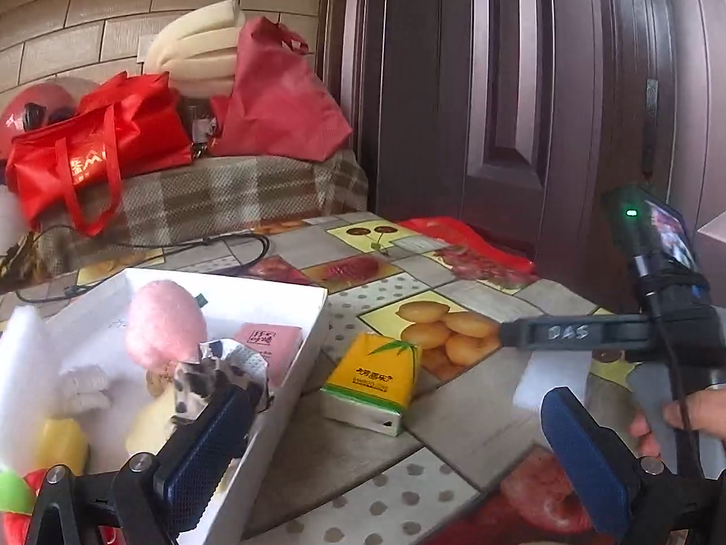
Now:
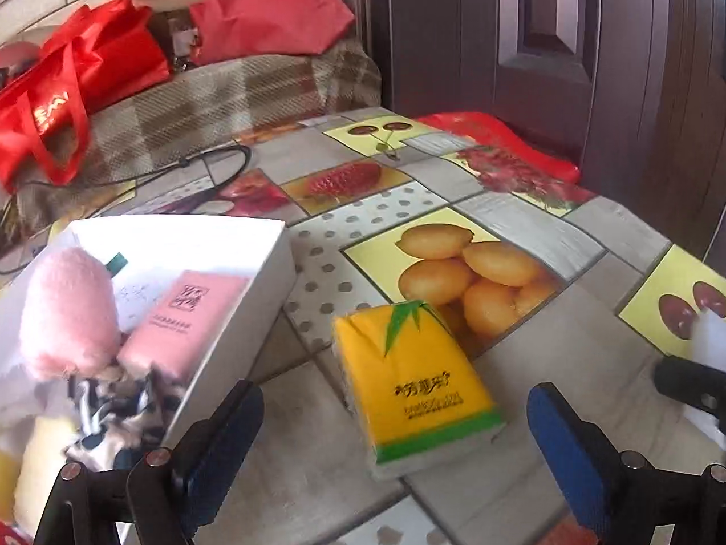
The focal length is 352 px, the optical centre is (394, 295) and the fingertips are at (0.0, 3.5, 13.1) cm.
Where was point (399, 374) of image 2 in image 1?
[406, 374]
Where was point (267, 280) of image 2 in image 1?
[318, 328]
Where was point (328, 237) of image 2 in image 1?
[346, 308]
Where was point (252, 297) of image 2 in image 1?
[314, 334]
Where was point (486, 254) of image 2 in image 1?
[459, 319]
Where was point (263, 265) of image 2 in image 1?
[317, 317]
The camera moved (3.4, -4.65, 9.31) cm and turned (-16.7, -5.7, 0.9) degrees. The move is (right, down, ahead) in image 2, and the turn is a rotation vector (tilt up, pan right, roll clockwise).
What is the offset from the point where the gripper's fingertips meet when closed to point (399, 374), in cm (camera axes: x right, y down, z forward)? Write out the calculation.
In image 1: (406, 374)
Lens distortion: small
Corrected for the turn = (406, 374) rotated by (16.7, 5.7, -0.9) degrees = (441, 270)
Disparity in y = 270 − 374 = -104 px
Pixels from centre = 270 − 295 = -25 px
Depth = (focal length × move down − pixels from centre × move ahead) / disparity = (352 × (-4.65) − (-25) × 9.31) / (-104) = (-1636.8 − (-232.75)) / (-104) = -1404.05 / (-104) = 13.5 cm
Right of the camera = (x − centre x) × depth / focal length = (399 − 394) × 13.5 / 352 = 0.2 cm
Down from the camera = (y − centre y) × depth / focal length = (374 − 295) × 13.5 / 352 = 3.0 cm
From the fingertips = (right, down, depth) − fingertips = (0.2, 3.0, 13.5) − (0.0, 3.5, 13.1) = (0.2, -0.5, 0.4) cm
Between the fingers? maybe
